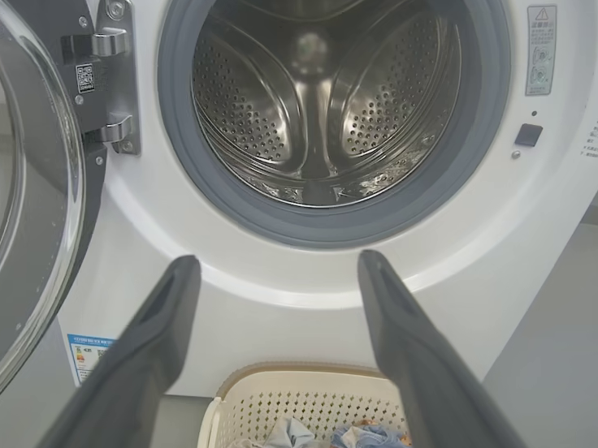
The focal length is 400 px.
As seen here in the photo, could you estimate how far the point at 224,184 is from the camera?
0.41 metres

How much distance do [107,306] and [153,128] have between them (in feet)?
0.75

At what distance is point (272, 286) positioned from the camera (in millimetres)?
487

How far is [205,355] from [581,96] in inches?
19.80

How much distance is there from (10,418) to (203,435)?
0.32 meters

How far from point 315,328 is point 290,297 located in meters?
0.05

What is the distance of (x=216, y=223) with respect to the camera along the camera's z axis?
43.4 centimetres

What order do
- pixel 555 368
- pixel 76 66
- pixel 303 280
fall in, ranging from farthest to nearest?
1. pixel 555 368
2. pixel 303 280
3. pixel 76 66

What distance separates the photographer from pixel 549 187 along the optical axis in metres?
0.41

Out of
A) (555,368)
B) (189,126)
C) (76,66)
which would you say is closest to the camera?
(76,66)

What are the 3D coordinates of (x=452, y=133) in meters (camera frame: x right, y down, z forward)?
(0.157, -0.093, 0.410)

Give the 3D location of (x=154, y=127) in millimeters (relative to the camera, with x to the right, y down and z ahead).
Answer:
(-135, -90, 365)

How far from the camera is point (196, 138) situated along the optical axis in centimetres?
37.5

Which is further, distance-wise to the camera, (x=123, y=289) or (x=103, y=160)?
(x=123, y=289)

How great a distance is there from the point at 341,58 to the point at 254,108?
0.17 metres

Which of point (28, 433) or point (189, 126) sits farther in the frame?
point (28, 433)

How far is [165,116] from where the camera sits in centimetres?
35.8

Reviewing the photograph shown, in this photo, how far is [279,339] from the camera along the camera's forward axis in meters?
0.52

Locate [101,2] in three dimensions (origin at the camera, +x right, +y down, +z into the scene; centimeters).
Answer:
(-15.8, -17.8, 30.1)

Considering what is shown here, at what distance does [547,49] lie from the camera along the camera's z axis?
0.34 metres

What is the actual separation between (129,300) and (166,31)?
0.990 ft

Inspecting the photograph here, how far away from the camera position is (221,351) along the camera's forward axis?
52.2cm

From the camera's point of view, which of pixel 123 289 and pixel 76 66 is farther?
pixel 123 289
